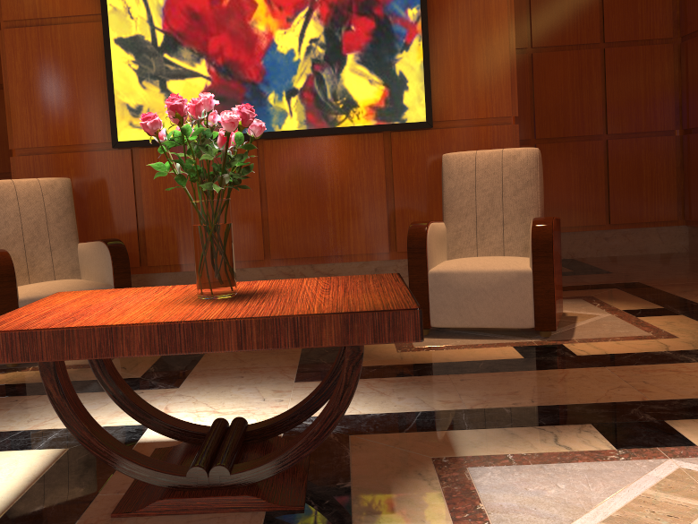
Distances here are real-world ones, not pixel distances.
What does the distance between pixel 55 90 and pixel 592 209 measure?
4684mm

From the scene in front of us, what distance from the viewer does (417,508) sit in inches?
82.0

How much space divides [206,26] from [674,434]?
355 centimetres

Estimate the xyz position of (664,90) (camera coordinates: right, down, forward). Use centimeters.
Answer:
(277, -151, 710)

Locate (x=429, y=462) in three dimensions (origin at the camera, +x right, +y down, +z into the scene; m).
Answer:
(0.24, 0.60, 2.40)

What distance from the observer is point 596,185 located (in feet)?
23.6

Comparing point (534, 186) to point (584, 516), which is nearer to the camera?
point (584, 516)

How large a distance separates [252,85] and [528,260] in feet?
6.46

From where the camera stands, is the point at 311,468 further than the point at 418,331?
Yes

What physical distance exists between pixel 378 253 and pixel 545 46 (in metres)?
3.14

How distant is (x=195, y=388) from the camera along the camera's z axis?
3392 millimetres

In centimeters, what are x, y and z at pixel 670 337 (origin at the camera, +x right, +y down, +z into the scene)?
(154, 36, 391)

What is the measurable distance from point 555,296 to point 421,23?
6.24ft

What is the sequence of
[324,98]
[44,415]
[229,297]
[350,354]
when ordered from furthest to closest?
[324,98] > [44,415] > [229,297] > [350,354]

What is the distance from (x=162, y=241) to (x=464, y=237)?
6.27ft

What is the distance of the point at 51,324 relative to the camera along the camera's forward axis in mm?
1999

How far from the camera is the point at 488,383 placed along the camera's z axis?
3242mm

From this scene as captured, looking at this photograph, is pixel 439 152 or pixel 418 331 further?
pixel 439 152

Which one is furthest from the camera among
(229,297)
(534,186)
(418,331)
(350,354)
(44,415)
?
(534,186)

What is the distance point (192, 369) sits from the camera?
374 centimetres

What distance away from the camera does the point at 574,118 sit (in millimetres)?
7116

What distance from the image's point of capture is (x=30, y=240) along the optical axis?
4.37m

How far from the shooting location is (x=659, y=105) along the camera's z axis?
711 centimetres
